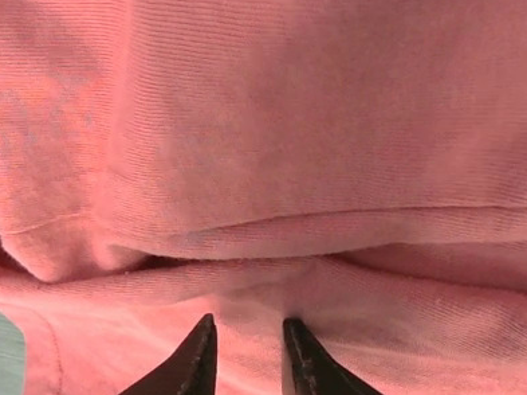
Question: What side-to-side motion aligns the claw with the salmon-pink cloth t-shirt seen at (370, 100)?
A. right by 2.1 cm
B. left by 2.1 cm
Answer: A

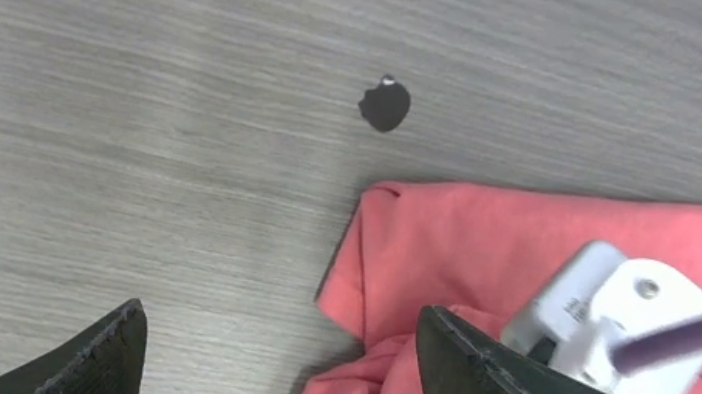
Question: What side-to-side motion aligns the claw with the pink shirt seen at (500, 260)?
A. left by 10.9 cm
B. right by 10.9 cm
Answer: B

